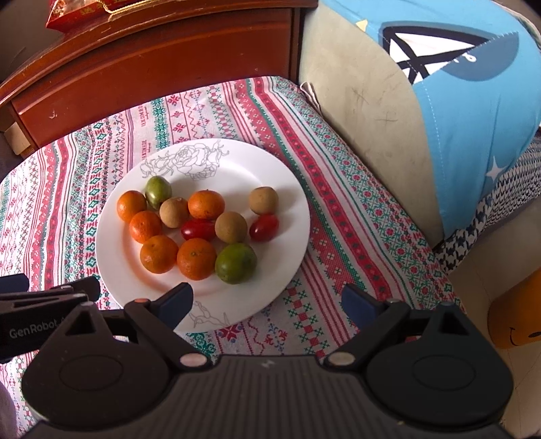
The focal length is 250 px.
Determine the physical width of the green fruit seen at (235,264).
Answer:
3.3 cm
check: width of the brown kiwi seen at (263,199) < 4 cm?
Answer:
Yes
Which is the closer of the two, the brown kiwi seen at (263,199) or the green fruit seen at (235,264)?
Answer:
The green fruit
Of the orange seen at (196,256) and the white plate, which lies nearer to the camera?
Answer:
The orange
